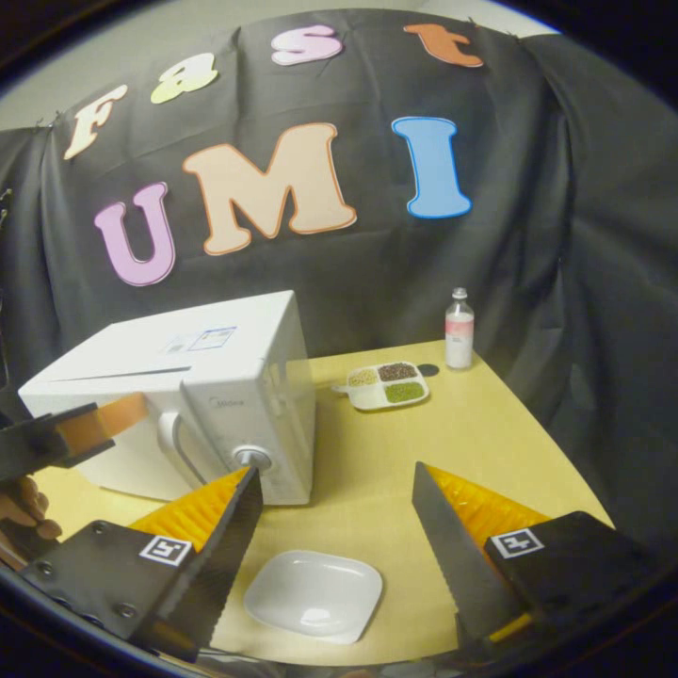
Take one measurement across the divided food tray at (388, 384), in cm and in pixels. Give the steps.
Actual size: about 15.9 cm
Opposite edges: (345, 393), (423, 379)
Size in pixels = sqrt((423 - 345)^2 + (393 - 379)^2) = 79 px
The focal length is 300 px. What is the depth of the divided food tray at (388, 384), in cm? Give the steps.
Distance from the camera = focal length * actual size / size in pixels = 300 * 15.9 / 79 = 60.4 cm
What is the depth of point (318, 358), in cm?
76.1
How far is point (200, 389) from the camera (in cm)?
25.2
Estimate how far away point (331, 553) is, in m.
0.275
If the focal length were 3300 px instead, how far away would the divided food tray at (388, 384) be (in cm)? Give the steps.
Distance from the camera = focal length * actual size / size in pixels = 3300 * 15.9 / 79 = 664.2 cm
